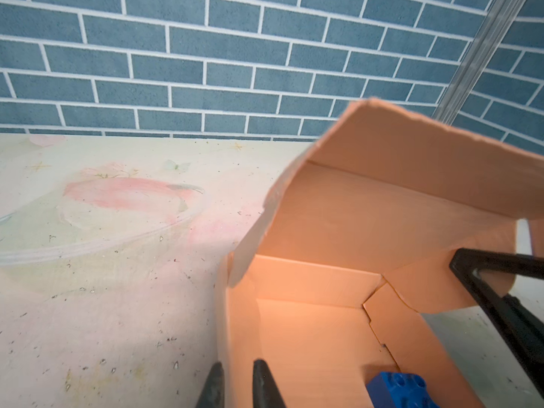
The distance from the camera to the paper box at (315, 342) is 209 mm.
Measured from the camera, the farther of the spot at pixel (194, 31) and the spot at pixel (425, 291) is the spot at pixel (194, 31).
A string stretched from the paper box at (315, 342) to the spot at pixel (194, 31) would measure 468 mm.
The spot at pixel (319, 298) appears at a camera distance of 233 mm.
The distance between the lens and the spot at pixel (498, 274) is 169 mm.
